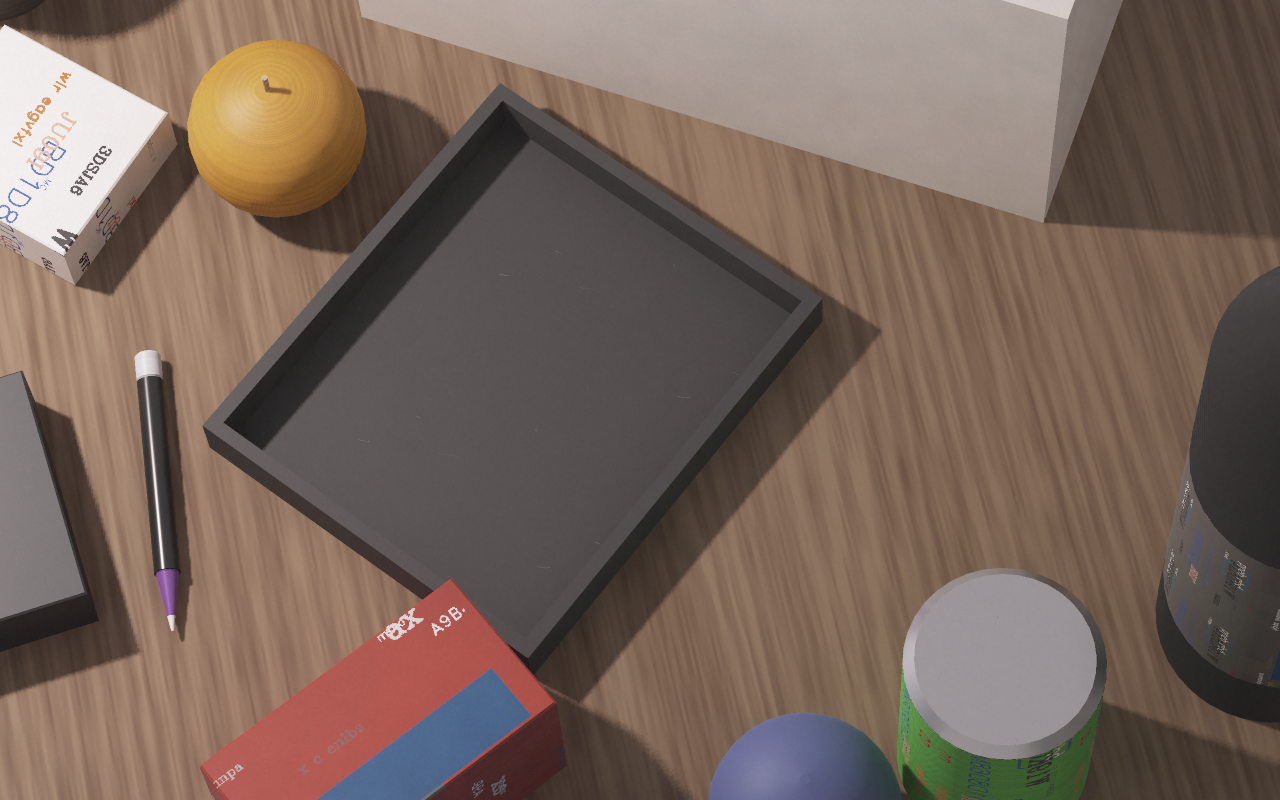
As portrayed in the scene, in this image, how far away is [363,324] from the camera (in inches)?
66.01

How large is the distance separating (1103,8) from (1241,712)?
288 mm

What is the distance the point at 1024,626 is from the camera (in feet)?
4.920

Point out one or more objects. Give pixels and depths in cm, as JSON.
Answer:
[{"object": "can", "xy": [1000, 691], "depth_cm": 149.0}, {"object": "pen", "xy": [158, 478], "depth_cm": 164.4}]

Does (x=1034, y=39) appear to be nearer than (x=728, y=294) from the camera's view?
Yes

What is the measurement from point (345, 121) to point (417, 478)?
147 millimetres

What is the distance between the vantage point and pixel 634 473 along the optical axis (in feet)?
5.399

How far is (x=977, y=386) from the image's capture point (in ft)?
5.443

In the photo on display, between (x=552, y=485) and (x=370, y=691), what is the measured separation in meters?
0.146

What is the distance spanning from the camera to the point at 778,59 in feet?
5.384

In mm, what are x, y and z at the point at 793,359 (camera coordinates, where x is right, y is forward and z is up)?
(62, 1667, 16)

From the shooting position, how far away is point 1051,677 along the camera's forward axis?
149.1 centimetres

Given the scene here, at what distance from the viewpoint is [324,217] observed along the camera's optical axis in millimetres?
1700

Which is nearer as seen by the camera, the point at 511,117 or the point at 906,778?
the point at 906,778

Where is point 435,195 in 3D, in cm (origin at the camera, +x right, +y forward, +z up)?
(-8.4, 169.3, 8.4)

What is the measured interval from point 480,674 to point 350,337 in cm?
19.5

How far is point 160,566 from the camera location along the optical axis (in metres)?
1.629
